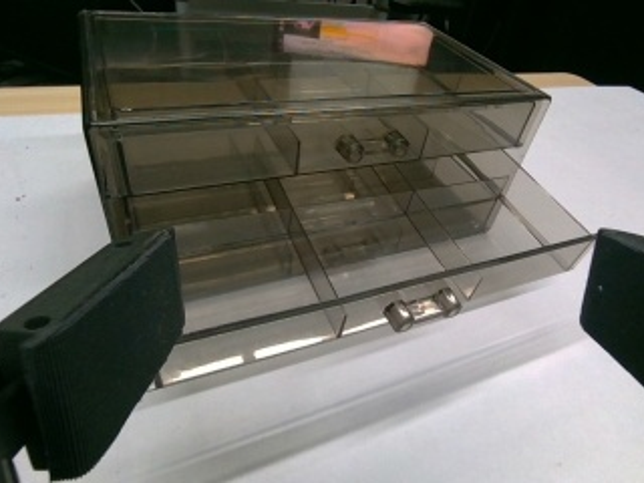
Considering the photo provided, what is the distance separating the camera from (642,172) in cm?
41.0

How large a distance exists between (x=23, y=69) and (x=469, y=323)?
239.2 cm

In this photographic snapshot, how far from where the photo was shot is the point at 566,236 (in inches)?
9.16

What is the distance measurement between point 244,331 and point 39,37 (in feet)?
7.677

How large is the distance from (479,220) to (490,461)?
155mm

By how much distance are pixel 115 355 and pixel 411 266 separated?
21.3 centimetres

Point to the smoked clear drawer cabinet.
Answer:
[310,172]

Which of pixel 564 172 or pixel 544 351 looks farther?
pixel 564 172

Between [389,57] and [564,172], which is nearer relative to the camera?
[389,57]

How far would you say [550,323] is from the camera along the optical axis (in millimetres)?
247

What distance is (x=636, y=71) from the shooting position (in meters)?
1.375

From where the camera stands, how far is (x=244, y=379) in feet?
0.658

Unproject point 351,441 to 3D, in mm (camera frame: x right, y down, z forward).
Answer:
(13, 85, 183)

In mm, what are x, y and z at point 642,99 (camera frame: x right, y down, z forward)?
(451, -200, 577)

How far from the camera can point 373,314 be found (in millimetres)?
181

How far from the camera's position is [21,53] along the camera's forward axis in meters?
2.004

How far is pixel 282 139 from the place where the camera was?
193 mm

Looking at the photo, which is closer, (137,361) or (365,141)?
(137,361)
